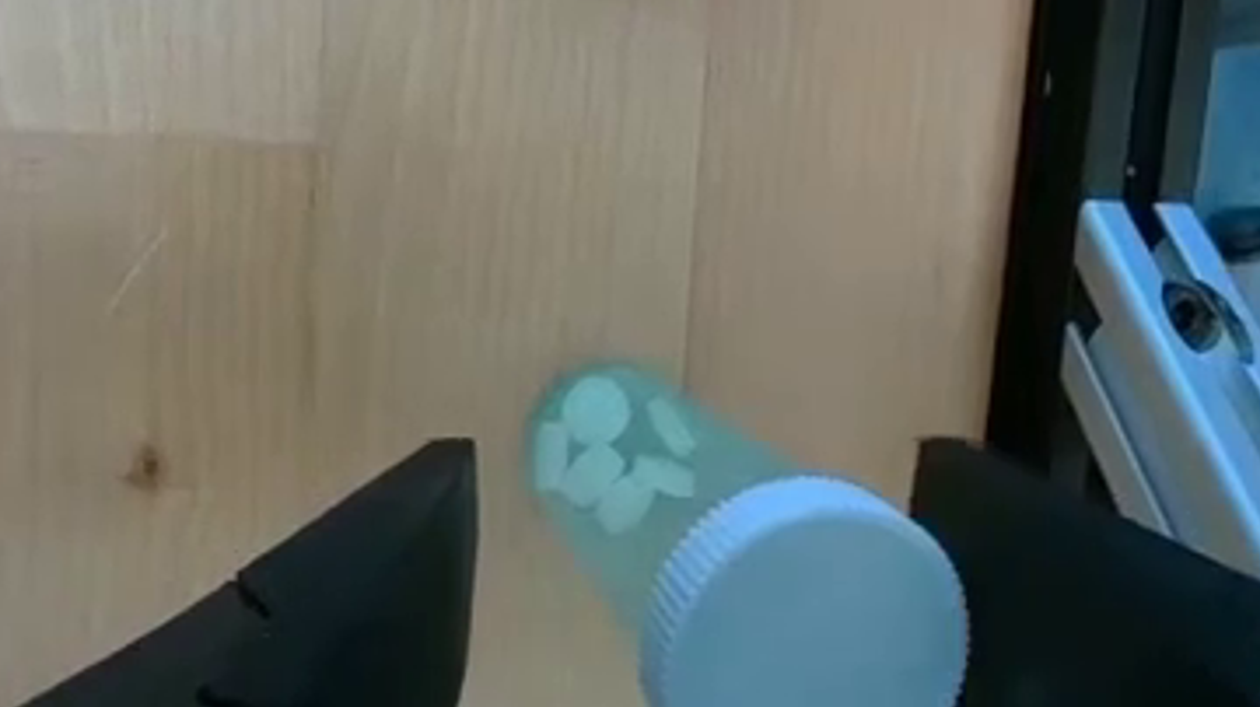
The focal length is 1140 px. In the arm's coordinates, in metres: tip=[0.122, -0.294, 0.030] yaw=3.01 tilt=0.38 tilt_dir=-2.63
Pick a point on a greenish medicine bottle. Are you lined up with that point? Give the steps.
Greenish medicine bottle: pixel (778, 589)
Going straight down, the gripper lands at: (689, 494)
Offset right in the picture ≈ -0.002 m
Offset up in the picture ≈ 0.000 m
Picture right, in the arm's axes = (cos(yaw), sin(yaw)) = (cos(3.01), sin(3.01)) = (-0.991, 0.131)
Picture up, in the arm's axes = (-sin(yaw), cos(yaw)) = (-0.131, -0.991)
Move = offset right * picture right + offset up * picture up = -0.002 * (-0.991, 0.131) + 0.000 * (-0.131, -0.991) = (0.002, 0.000) m
Goal = tip + move = (0.122, -0.294) + (0.002, 0.000) = (0.124, -0.294) m
Distance to move = sqrt(0.002^2 + 0.000^2) = 0.002 m
Lined up (within 0.02 m)? 0.002 < 0.02, so yes
